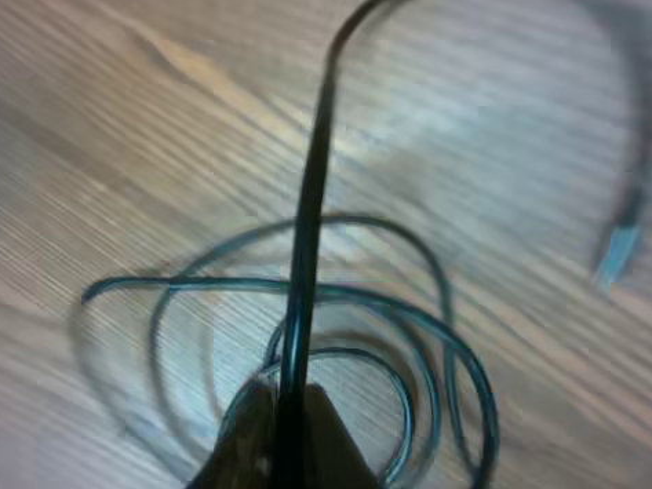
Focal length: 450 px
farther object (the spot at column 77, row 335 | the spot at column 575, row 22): spot at column 77, row 335
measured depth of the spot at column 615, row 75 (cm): 19
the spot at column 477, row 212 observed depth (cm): 20
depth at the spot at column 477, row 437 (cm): 21
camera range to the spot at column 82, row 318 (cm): 24
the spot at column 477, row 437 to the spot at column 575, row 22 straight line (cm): 19
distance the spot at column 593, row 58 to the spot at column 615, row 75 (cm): 1
